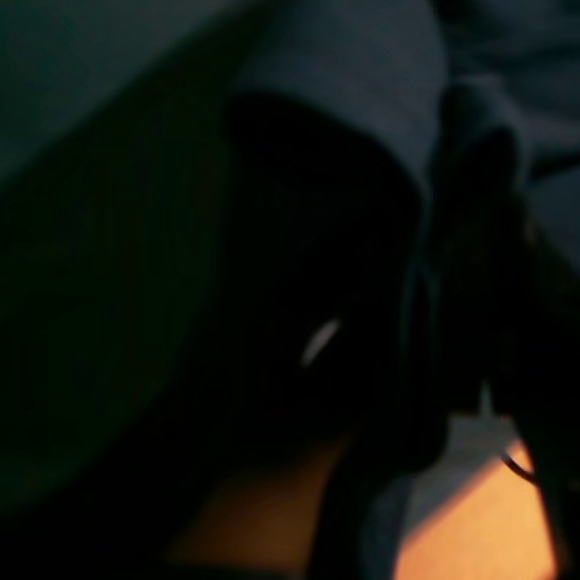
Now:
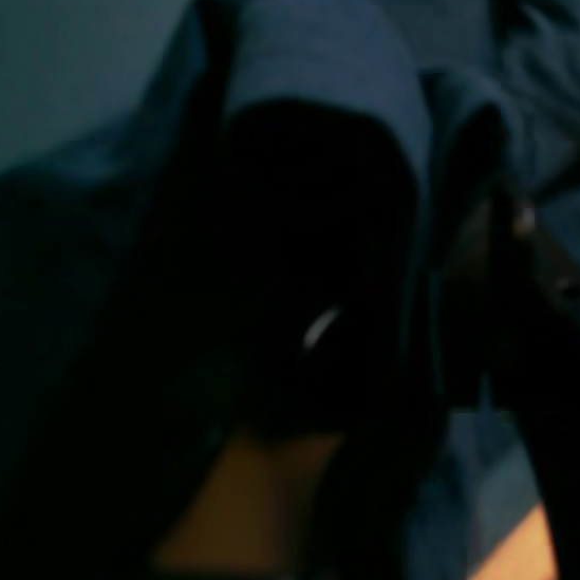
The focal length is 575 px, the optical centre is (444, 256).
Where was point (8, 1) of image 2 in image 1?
out of view
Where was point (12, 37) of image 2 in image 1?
out of view
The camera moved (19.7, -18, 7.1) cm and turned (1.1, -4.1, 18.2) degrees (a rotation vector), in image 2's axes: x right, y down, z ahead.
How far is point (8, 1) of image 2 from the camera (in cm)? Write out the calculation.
Match in image 1: out of view, so can't triangulate
Depth ≈ 14.7 cm
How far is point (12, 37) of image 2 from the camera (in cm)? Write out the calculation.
Match in image 1: out of view, so can't triangulate
Depth ≈ 14.7 cm
